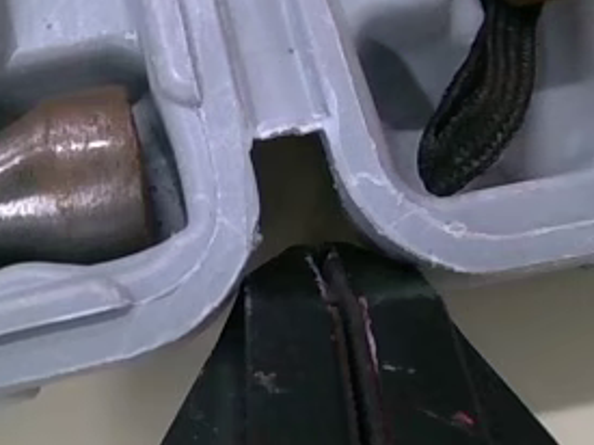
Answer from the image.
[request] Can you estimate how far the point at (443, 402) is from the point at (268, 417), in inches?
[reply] Approximately 0.6 in.
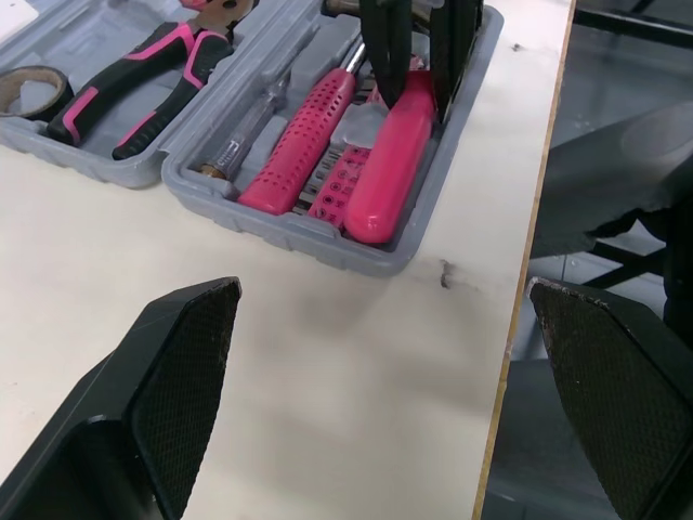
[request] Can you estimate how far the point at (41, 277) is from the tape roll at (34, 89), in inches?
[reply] Approximately 4.7 in.
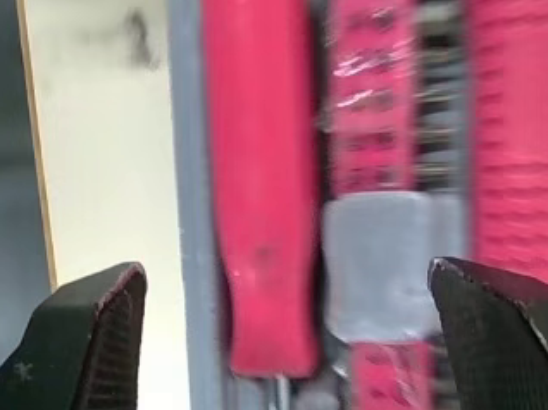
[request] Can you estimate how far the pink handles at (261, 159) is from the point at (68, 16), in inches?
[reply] Approximately 2.8 in.
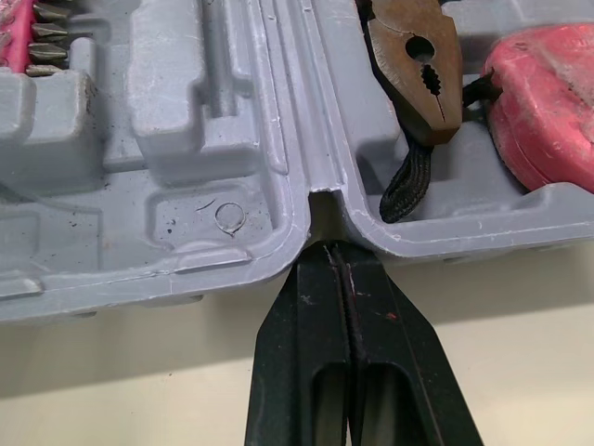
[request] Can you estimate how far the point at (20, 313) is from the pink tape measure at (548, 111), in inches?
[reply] Approximately 5.5 in.
